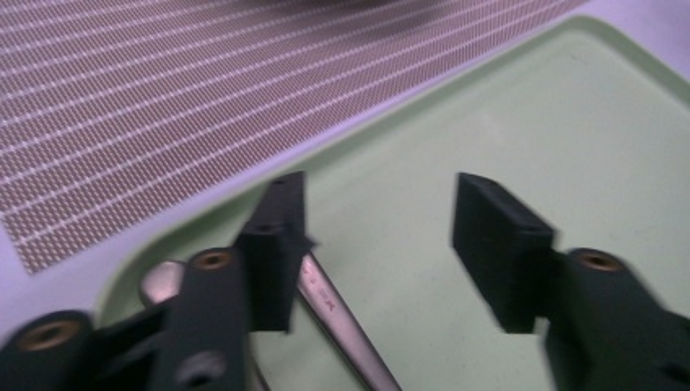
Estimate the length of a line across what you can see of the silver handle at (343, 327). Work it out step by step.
True size ≈ 1.1 cm
Edge pixels: (329, 337), (355, 320)
Apparent size = √((355 - 329)² + (337 - 320)²) = 31 px
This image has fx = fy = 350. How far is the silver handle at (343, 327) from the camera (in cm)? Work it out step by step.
Depth = focal length × true size / apparent size = 350 × 1.1 / 31 = 12.4 cm
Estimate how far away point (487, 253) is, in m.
0.09
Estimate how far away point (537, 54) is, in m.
0.25
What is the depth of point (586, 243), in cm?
17.4
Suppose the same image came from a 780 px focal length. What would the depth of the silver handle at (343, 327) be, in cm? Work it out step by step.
Depth = focal length × true size / apparent size = 780 × 1.1 / 31 = 27.7 cm
